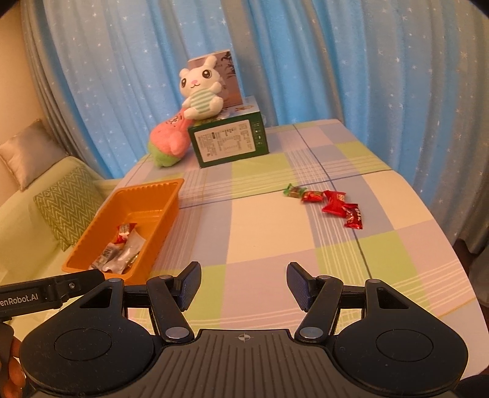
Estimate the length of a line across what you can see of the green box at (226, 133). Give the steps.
Physical span ≈ 20.5 cm
Edges: (192, 144), (263, 123)
Span in the image = sqrt((263 - 192)^2 + (144 - 123)^2) = 74 px
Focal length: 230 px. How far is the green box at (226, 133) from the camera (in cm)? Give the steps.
Distance from the camera = focal length * physical span / span in the image = 230 * 20.5 / 74 = 63.7 cm
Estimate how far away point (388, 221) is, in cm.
35.5
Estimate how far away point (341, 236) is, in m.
0.363
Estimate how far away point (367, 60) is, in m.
0.631
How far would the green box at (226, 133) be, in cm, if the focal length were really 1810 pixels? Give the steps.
Distance from the camera = focal length * physical span / span in the image = 1810 * 20.5 / 74 = 501.4 cm
